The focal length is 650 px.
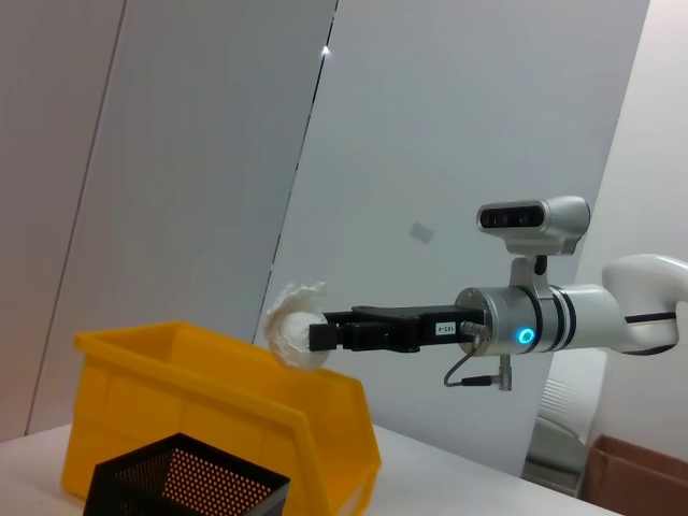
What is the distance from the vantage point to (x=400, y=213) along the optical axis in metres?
0.905

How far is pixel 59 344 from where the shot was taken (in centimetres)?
59.0

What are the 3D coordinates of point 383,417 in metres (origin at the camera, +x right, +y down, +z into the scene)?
(0.065, 0.217, 0.910)

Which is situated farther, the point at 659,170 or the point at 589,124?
the point at 659,170

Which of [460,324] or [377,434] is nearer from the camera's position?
[460,324]

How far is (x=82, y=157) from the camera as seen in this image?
0.559m

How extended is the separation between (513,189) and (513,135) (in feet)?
0.232

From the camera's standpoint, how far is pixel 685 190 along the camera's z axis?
104.57 inches

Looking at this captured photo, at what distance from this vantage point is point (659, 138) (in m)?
2.675

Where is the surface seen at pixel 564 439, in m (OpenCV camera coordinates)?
(0.924, 0.722, 2.673)

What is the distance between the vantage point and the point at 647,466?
264.5 centimetres

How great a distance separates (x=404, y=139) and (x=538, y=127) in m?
0.174

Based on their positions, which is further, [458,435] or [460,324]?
[458,435]

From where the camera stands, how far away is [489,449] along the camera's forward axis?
870 millimetres

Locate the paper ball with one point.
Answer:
(291, 326)

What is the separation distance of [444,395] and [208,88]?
1.635 feet

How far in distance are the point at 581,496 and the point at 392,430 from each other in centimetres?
188.0

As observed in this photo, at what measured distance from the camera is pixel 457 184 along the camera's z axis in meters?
0.884
